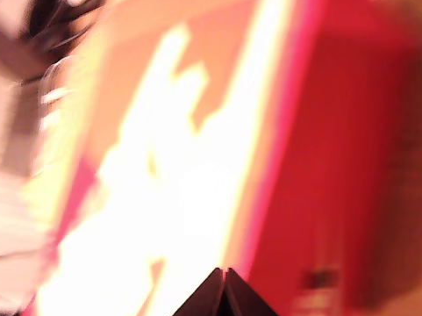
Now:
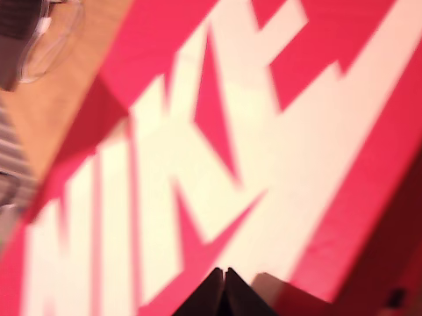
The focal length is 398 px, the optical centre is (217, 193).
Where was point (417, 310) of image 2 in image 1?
[355, 294]
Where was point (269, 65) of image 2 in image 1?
[181, 118]
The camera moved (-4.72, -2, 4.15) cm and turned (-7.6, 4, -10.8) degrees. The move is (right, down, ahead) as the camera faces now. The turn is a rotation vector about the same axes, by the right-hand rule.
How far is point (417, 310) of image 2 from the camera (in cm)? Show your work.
In image 1: (355, 294)
Lens distortion: small
Without the rotation = (355, 294) rotated by (7.6, -4, 10.8) degrees = (306, 258)
Disparity in x = 306 − 417 = -111 px
Pixels from centre = 306 − 217 = 89 px
Depth = (focal length × move right − pixels from centre × move ahead) / disparity = (398 × (-4.72) − 89 × 4.15) / (-111) = (-1878.56 − 369.35) / (-111) = -2247.91 / (-111) = 20.3 cm
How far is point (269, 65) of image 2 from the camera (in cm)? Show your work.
In image 1: (181, 118)
Lens distortion: small
Without the rotation = (181, 118) rotated by (7.6, -4, 10.8) degrees = (172, 53)
Disparity in x = 172 − 269 = -97 px
Pixels from centre = 172 − 217 = -45 px
Depth = (focal length × move right − pixels from centre × move ahead) / disparity = (398 × (-4.72) − (-45) × 4.15) / (-97) = (-1878.56 − (-186.75)) / (-97) = -1691.81 / (-97) = 17.4 cm
